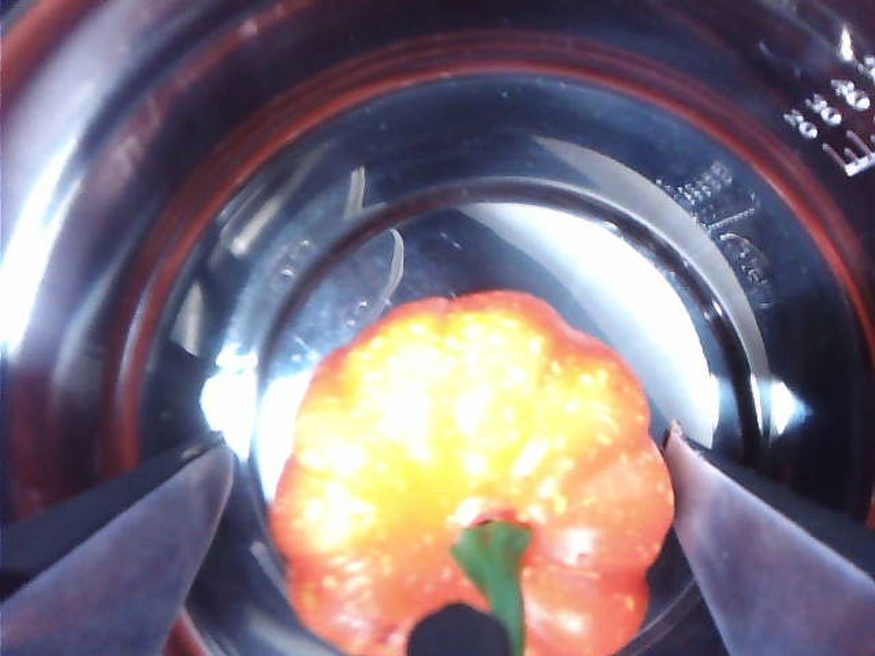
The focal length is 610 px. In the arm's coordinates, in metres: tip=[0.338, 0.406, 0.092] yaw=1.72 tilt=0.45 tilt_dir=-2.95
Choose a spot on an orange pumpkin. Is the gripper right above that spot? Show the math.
Orange pumpkin: at (465, 412)
Where the gripper would land: (447, 445)
Error right in the image: about 0.003 m
Error up in the image: about 0.010 m
Image right, in the arm's axes = (cos(yaw), sin(yaw)) = (cos(1.72), sin(1.72)) = (-0.149, 0.989)
Image up, in the arm's axes = (-sin(yaw), cos(yaw)) = (-0.989, -0.149)
Move = error right * image right + error up * image up = 0.003 * (-0.149, 0.989) + 0.010 * (-0.989, -0.149) = (-0.010, 0.001) m
New position = tip + move = (0.338, 0.406) + (-0.010, 0.001) = (0.328, 0.407) m
Distance to move = sqrt((-0.010)^2 + 0.001^2) = 0.010 m
Lined up (within 0.02 m)? 0.010 < 0.02, so yes
